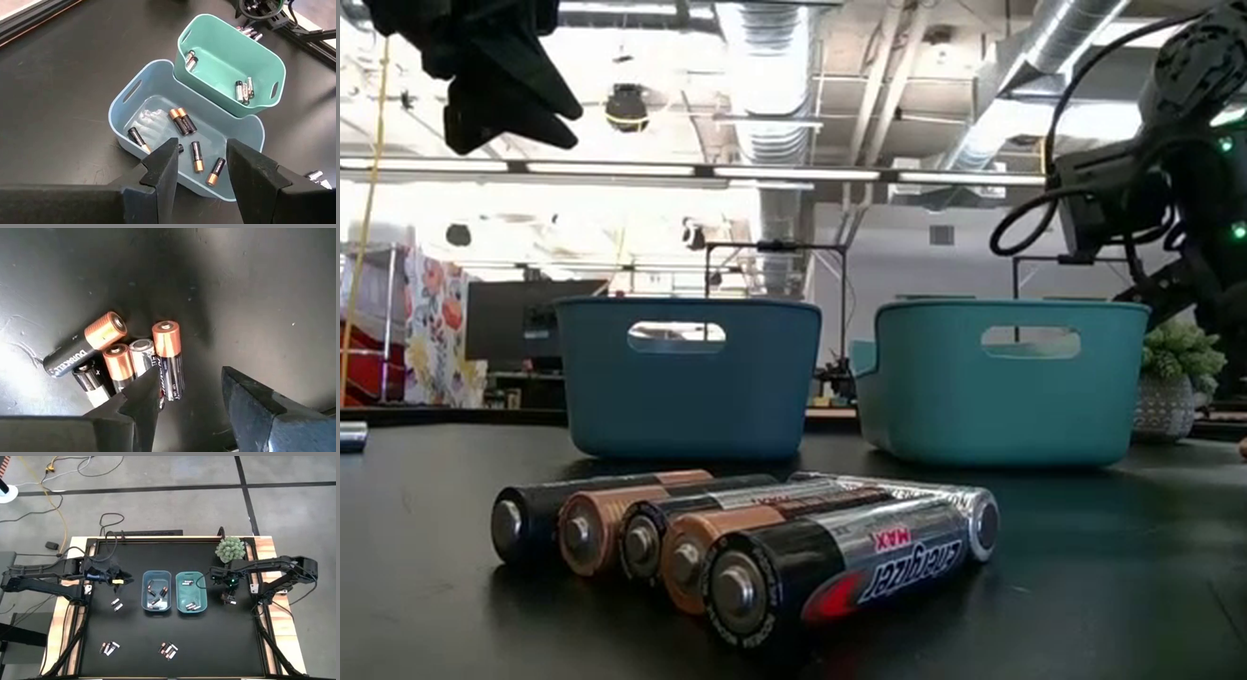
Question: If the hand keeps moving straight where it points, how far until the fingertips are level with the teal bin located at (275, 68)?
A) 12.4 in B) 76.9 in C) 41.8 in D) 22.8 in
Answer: A)

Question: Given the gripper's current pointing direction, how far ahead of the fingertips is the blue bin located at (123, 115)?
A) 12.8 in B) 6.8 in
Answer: B)

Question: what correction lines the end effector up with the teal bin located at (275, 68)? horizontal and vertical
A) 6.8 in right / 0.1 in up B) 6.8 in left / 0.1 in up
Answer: A)

